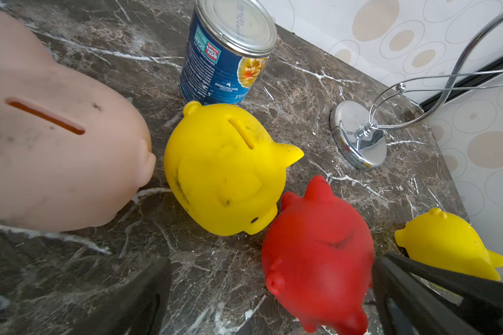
What planar nudge makes the fingers point straight at the tin can? I need it in mm. Number only. Use signs: + is right and down. -34, -91
What planar nudge makes the fingers point straight at the yellow piggy bank at 227,163? I need it in mm. Number only. Count right and down as positive. -31, -17
Left/right offset of the chrome hook stand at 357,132 with respect to the end effector? I need it in mm. Number only. Use signs: + is right. 171
L/R offset to the red piggy bank at 317,246 from the tips? I need it in mm. Number only. Count right as positive. 39
